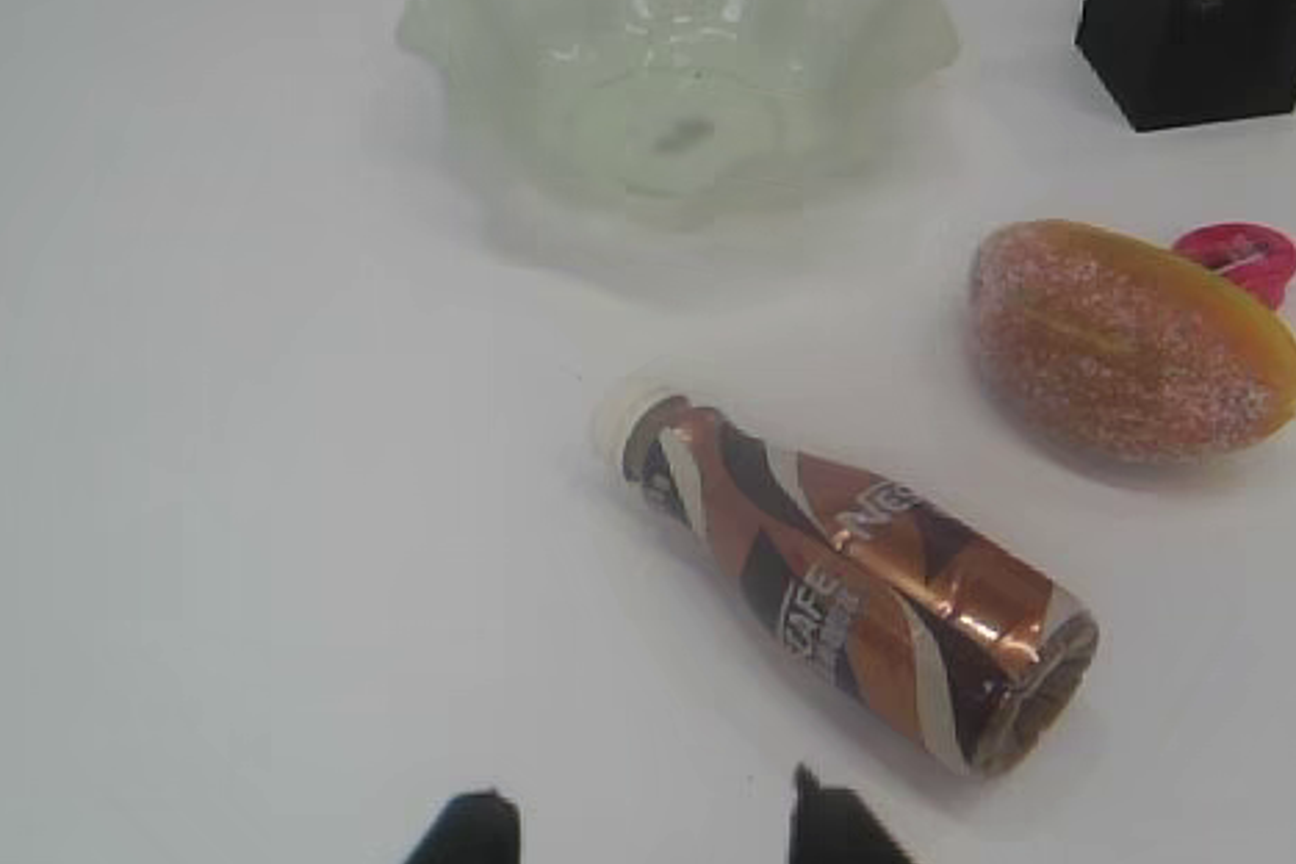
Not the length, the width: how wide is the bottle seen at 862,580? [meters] 0.056
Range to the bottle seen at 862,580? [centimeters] 36.5
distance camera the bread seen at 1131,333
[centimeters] 42.1
